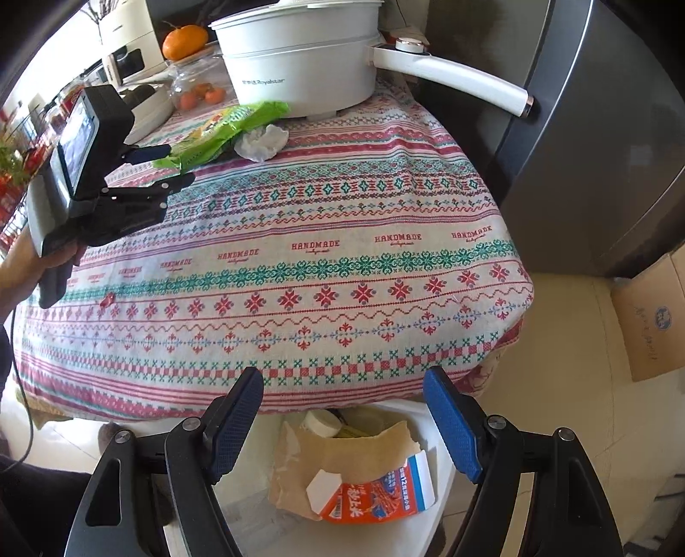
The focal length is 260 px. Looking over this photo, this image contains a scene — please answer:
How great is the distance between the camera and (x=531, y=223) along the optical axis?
1.170 feet

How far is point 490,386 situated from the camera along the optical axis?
45.3 centimetres

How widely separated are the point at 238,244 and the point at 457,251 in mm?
194

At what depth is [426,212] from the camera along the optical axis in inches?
8.94

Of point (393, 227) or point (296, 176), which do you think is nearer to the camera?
point (393, 227)

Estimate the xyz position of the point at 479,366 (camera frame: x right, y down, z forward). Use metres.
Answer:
(0.155, 0.075, 0.268)

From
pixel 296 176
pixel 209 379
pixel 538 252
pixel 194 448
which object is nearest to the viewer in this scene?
pixel 194 448

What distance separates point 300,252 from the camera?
0.215 meters

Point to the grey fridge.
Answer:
[600, 129]

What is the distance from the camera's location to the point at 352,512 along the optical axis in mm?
222

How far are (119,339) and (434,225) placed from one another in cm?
32.2

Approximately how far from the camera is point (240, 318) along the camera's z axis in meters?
0.195

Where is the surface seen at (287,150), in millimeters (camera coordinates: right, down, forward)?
(-67, -178, 270)

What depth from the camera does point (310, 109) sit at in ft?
0.893

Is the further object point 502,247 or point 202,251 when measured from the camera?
point 202,251

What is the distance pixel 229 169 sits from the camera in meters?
0.264

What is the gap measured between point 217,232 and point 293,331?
5.14 inches

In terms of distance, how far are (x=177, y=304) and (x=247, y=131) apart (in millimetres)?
190

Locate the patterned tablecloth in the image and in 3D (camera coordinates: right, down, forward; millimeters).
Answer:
[343,240], at (-1, -51, 218)
